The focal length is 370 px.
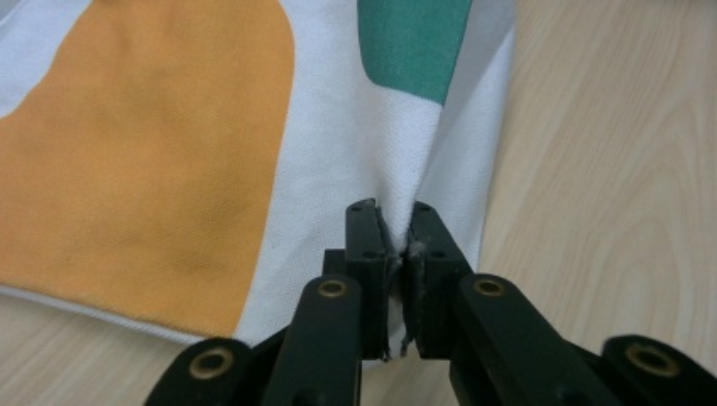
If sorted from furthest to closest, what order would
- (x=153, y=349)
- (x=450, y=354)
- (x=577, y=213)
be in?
(x=577, y=213) > (x=153, y=349) > (x=450, y=354)

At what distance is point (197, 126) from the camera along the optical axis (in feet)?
0.515

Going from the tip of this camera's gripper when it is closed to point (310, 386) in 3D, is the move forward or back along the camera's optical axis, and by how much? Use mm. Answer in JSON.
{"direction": "back", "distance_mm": 64}

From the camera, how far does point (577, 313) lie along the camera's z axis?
0.425ft

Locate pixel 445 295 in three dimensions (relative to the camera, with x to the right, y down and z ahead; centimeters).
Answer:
(1.8, 1.9, 7.6)

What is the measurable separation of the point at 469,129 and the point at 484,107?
0.58 inches

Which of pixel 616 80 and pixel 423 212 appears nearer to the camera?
pixel 423 212

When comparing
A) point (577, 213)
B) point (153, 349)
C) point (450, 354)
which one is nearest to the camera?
point (450, 354)

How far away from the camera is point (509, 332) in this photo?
0.058 meters

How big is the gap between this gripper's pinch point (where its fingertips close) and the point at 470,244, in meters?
0.038

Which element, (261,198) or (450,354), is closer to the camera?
(450,354)

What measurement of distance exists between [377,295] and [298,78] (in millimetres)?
127

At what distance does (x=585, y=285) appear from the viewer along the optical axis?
0.135 metres

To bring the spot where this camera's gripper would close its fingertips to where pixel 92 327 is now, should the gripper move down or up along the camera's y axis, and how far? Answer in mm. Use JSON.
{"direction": "down", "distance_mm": 34}

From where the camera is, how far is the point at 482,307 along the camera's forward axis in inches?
2.52

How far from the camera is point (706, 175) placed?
16.0 cm

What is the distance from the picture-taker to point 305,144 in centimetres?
15.7

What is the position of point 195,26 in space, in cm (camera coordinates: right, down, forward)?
(-8.1, -8.8, 18.2)

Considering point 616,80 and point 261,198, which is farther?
point 616,80

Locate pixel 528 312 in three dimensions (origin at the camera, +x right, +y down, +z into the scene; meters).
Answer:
(0.029, 0.019, 0.062)

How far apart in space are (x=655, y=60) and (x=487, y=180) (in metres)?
0.135

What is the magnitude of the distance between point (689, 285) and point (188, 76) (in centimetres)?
22.3

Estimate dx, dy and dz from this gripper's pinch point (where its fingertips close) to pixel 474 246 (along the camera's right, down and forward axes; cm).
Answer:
(3.3, 0.8, 2.2)

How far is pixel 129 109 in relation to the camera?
0.161 m

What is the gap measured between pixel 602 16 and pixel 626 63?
1.63 inches

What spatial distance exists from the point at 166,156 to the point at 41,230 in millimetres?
47

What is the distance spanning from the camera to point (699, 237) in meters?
0.145
